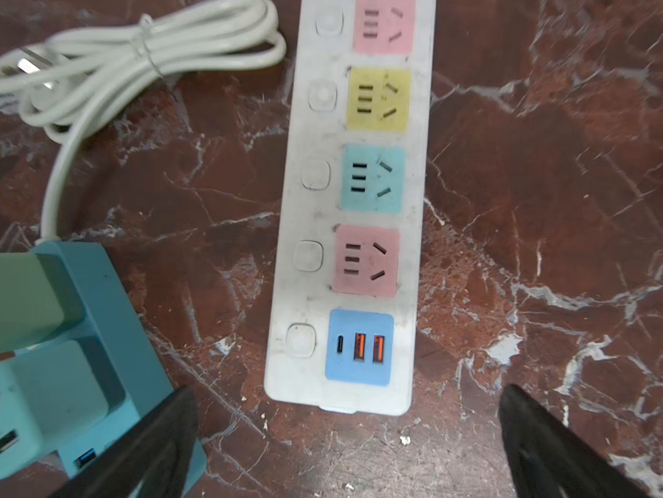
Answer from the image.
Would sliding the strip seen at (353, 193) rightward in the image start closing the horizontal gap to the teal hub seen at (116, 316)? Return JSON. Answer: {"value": "no"}
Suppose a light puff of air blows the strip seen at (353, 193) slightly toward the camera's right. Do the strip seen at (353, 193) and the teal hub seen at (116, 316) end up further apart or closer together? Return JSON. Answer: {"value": "further apart"}
